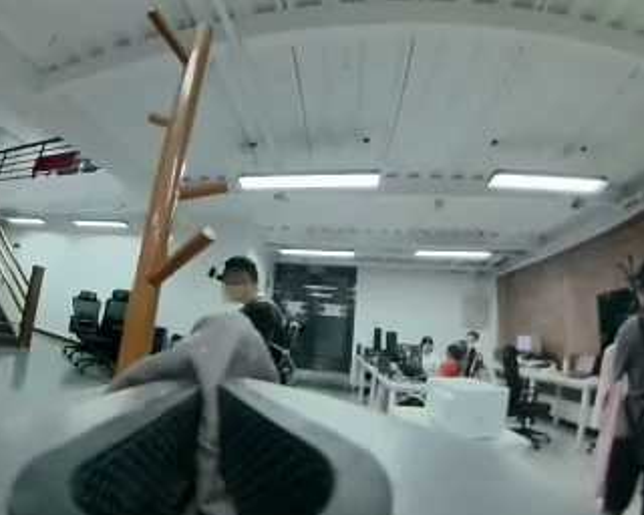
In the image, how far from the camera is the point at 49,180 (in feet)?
10.624

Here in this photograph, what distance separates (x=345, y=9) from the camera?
1359 millimetres

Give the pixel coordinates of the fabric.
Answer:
[204,509]

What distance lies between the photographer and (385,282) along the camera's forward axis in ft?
18.410

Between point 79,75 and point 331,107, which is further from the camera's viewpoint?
point 331,107

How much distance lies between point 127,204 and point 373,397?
4430mm

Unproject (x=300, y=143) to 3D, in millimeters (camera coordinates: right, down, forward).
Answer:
(-159, -1053, 2759)

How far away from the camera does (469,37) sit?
1395 millimetres

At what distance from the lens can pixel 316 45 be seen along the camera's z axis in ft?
5.446

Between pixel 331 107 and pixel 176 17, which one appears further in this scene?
pixel 331 107

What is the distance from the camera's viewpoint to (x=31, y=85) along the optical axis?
1.326 meters

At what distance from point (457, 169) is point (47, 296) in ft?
19.627

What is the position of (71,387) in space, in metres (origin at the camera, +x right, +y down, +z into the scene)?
(-2.608, 1.560, 2.488)

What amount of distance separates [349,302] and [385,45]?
4382 millimetres

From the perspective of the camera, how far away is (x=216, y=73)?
179.2cm

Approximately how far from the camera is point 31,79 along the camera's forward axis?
4.319 ft

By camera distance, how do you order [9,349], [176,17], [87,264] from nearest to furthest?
[176,17], [9,349], [87,264]

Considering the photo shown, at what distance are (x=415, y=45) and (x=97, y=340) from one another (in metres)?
4.956
